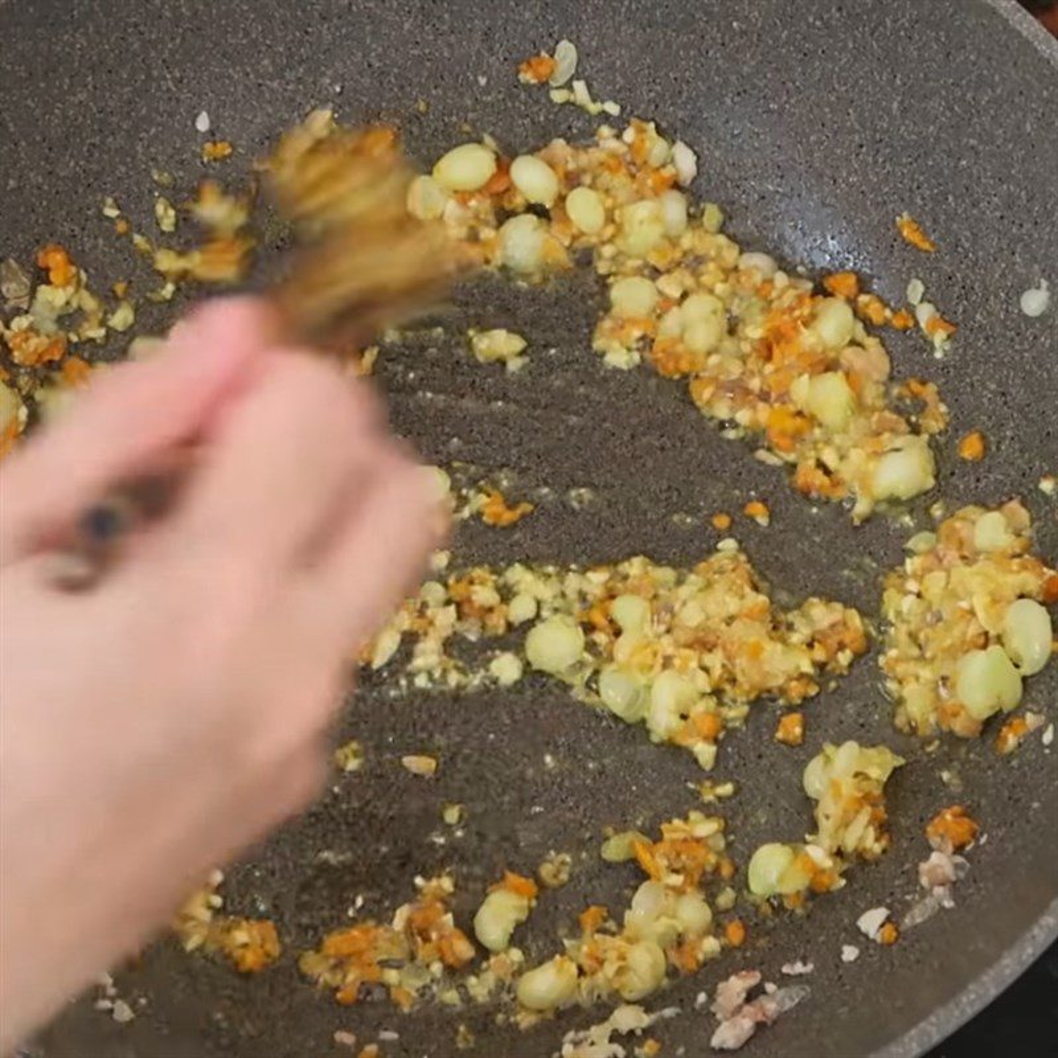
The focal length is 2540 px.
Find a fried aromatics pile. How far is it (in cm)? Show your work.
Location: (702, 306)
Endpoints: (468, 143), (933, 468)
Span in the image = sqrt((933 - 468)^2 + (468 - 143)^2) = 567 px
Actual span ≈ 12.5 cm
Distance = focal length * actual span / span in the image = 2540 * 12.5 / 567 = 56.0 cm
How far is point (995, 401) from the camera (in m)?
0.542
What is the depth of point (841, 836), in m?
0.503
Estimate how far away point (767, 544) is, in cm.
54.2
